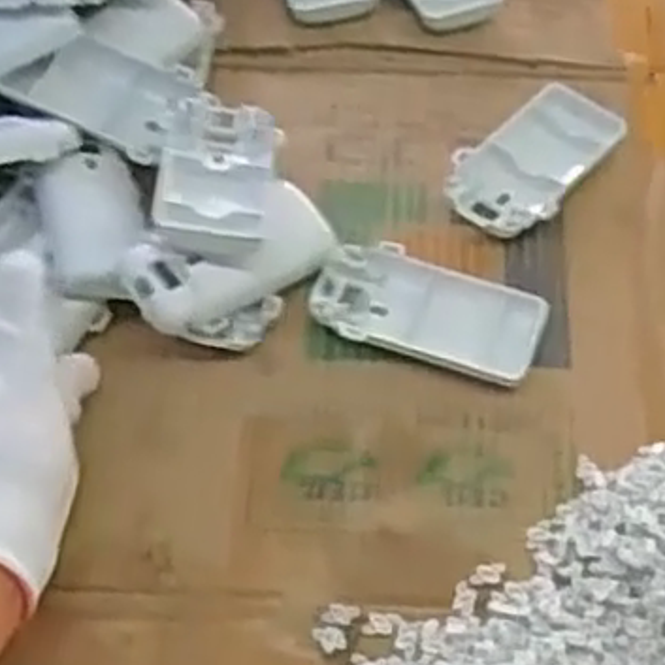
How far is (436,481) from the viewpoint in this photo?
511 mm

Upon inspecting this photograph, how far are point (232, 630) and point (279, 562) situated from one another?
3.2 cm

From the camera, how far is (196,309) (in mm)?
527

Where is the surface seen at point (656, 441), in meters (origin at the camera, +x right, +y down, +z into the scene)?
(0.132, 0.044, 0.520)

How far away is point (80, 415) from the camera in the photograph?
0.514 meters

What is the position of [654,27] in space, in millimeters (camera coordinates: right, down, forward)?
(165, -156, 662)

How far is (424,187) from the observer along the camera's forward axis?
0.599 meters

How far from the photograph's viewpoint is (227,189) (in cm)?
54.6

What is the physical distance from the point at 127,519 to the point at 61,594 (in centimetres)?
3.9

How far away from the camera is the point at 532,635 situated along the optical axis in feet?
1.536

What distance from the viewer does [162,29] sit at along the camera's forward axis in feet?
2.025

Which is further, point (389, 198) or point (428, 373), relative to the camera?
point (389, 198)

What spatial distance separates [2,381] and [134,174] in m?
0.154

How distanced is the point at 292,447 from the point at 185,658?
9.6 centimetres

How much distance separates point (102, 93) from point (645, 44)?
10.65 inches

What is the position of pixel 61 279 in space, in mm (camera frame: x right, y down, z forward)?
(-112, -21, 545)

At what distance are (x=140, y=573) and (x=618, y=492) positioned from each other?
0.185 metres

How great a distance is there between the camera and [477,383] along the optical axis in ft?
1.757

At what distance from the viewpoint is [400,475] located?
513 mm
